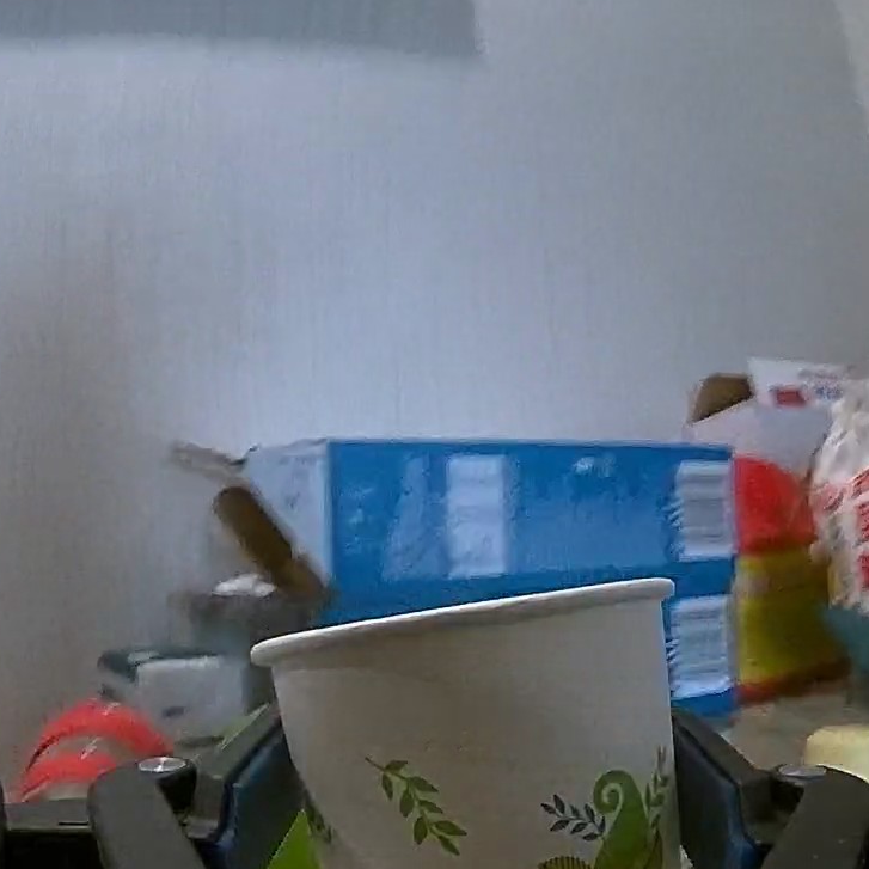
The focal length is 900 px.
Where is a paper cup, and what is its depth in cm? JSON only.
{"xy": [482, 756], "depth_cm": 10.8}
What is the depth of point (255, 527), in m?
0.750
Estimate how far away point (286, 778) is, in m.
0.129
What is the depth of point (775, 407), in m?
0.837
